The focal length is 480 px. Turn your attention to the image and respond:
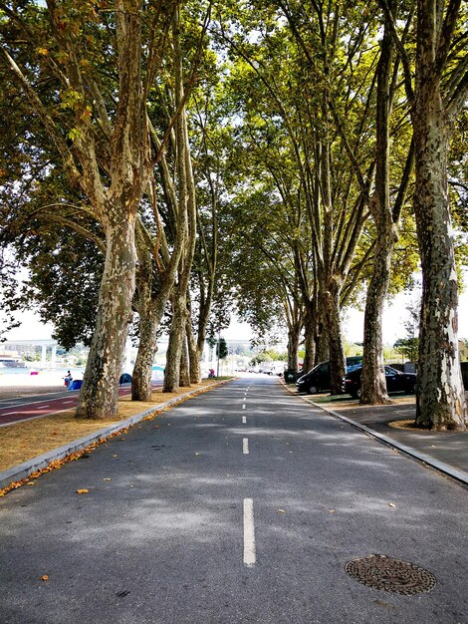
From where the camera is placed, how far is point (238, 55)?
17875 millimetres

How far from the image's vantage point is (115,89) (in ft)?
64.5

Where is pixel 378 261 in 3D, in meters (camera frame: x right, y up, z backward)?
(5.16, 1.79, -16.94)

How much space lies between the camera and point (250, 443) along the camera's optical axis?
379 inches

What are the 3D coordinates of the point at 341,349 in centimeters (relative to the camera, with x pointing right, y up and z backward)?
(505, -176, -2244)

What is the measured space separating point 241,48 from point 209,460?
51.2 ft

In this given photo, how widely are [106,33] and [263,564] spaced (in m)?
16.8

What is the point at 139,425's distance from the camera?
1252 centimetres

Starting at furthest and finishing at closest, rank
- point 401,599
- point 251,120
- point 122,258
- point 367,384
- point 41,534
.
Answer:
point 251,120 > point 367,384 > point 122,258 > point 41,534 > point 401,599

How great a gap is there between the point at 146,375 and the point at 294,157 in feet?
44.4

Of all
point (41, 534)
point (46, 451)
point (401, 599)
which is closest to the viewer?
point (401, 599)

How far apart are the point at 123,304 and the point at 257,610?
34.3 ft

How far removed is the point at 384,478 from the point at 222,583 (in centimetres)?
404

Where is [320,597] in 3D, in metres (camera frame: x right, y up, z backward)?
(0.60, -1.98, -3.30)

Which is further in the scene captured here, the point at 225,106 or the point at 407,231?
the point at 407,231

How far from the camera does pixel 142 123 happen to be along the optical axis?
13.3 metres

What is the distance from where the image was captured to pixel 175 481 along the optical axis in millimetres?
6398

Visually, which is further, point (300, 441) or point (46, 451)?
point (300, 441)

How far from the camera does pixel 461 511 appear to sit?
5309mm

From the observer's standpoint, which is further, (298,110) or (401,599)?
(298,110)

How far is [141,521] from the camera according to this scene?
4.82 metres

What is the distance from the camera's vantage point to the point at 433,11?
446 inches

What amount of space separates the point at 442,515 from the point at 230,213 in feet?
94.9
